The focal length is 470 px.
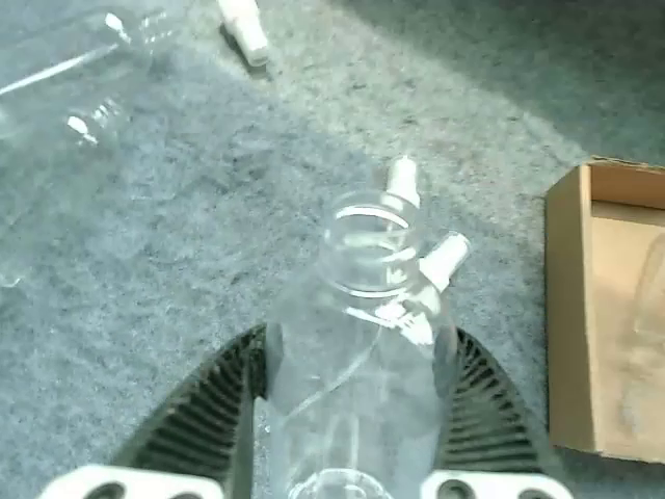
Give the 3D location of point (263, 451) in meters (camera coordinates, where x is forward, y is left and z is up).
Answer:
(0.235, 0.041, -0.101)

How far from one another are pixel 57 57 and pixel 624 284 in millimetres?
370

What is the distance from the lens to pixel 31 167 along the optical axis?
0.265 metres

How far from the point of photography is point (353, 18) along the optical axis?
12.42 inches

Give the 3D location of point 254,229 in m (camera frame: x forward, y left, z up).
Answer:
(0.270, 0.053, 0.012)

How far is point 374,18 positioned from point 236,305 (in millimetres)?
212

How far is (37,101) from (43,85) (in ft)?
0.035

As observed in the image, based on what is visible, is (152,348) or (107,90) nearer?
(152,348)

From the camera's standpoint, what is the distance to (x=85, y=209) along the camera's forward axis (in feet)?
0.862

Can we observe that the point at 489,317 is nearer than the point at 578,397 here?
No

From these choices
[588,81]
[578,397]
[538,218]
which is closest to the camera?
[578,397]

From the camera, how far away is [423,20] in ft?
1.054

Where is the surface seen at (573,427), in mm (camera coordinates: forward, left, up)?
(235, -114, -89)

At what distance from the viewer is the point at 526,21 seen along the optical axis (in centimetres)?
33.0

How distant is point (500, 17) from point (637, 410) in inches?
10.52

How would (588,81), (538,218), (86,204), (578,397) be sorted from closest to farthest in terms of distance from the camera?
(578,397) < (86,204) < (538,218) < (588,81)

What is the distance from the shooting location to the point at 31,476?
225 mm

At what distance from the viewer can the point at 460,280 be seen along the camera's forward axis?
10.84 inches

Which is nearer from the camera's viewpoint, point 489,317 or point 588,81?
point 489,317

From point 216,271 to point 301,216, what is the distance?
0.190 feet

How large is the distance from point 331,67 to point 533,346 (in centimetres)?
21.2

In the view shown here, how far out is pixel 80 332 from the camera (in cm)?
24.6

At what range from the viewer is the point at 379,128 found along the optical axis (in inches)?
11.66
